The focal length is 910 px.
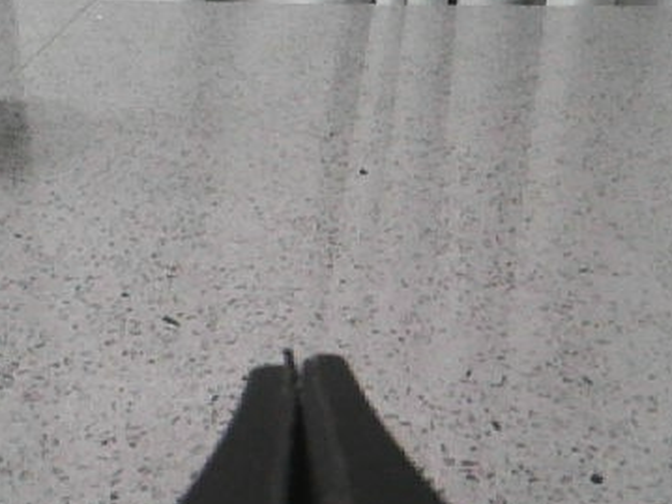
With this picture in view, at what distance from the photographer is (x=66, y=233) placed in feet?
1.051

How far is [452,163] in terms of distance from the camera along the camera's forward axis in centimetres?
37.6

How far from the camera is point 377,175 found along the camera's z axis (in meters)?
0.364

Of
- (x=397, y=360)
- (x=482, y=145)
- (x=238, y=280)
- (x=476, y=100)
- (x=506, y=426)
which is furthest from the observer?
(x=476, y=100)

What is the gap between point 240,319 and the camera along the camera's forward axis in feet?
0.909

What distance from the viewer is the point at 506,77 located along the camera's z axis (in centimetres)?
46.6

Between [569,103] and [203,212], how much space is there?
0.195 metres

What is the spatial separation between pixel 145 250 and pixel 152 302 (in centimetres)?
3.2

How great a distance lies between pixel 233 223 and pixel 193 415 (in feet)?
0.338

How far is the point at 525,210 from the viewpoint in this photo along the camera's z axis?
34.1cm

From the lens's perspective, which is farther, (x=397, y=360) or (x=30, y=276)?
(x=30, y=276)

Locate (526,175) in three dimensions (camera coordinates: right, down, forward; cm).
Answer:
(7.6, -3.1, 36.6)

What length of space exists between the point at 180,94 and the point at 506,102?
0.157m

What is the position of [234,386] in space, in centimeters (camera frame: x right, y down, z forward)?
(-2.7, 3.6, 25.0)

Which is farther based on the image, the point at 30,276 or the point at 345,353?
the point at 30,276

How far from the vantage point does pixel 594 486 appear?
22.2 centimetres

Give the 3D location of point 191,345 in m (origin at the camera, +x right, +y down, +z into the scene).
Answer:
(-0.042, 0.027, 0.266)

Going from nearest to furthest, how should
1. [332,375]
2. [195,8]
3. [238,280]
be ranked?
[332,375], [238,280], [195,8]

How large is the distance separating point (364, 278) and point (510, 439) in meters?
0.081

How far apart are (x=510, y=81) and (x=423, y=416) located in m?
0.262

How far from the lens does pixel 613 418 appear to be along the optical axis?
0.242 meters

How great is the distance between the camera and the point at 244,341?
0.876 ft

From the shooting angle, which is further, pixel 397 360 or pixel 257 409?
pixel 397 360
